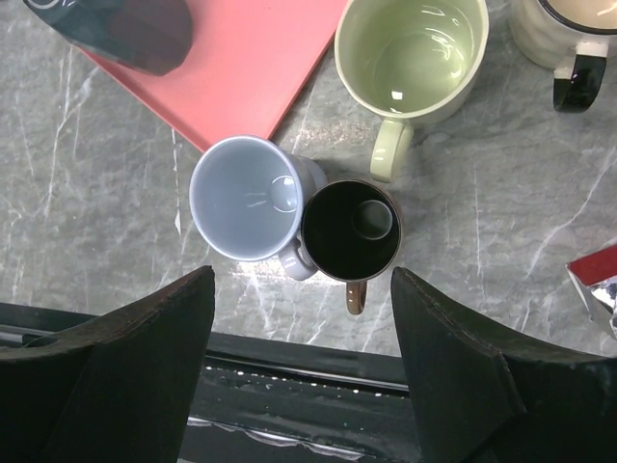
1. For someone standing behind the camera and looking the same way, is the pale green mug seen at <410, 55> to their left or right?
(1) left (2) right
2
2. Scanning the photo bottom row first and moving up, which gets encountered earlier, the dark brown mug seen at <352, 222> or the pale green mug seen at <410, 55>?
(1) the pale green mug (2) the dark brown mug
2
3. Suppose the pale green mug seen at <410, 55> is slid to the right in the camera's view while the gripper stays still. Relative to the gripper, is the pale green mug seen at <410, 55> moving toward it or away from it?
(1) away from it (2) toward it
1
